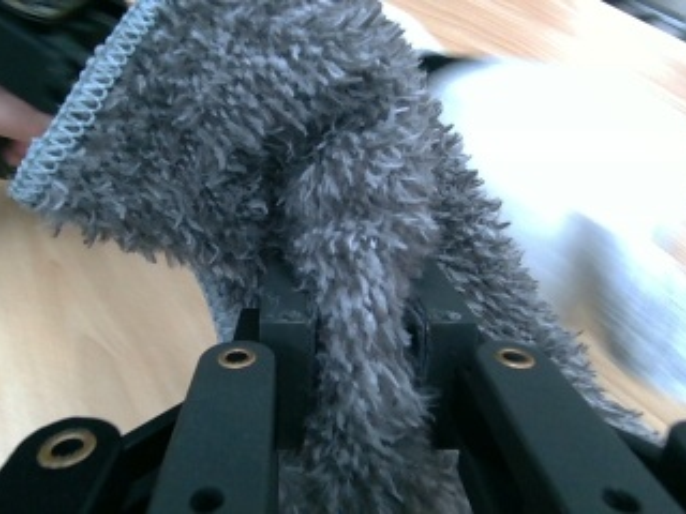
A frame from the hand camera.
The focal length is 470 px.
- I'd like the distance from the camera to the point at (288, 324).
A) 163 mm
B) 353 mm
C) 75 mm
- C)
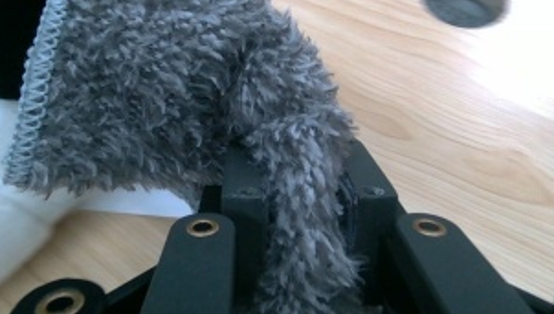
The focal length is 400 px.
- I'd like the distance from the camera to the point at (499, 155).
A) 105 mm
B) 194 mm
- B)
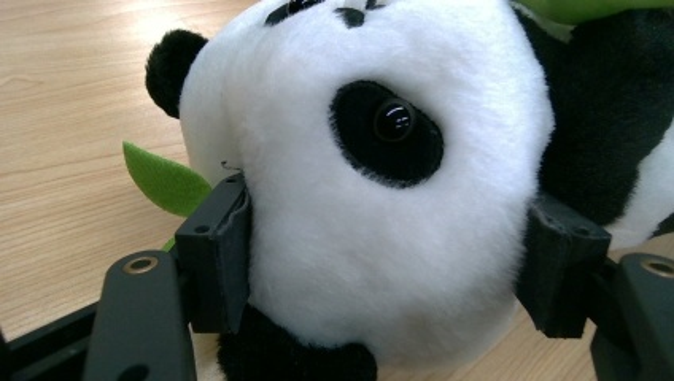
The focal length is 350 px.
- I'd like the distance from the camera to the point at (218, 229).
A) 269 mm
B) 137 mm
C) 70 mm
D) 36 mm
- C)
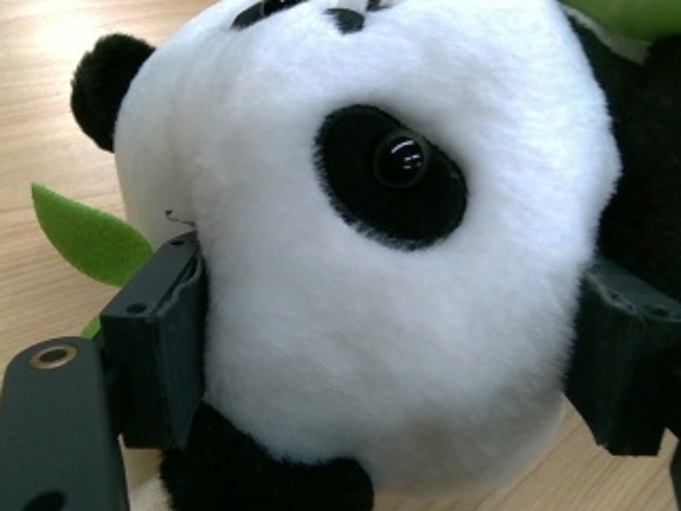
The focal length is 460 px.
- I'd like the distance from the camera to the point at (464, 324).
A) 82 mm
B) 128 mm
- A)
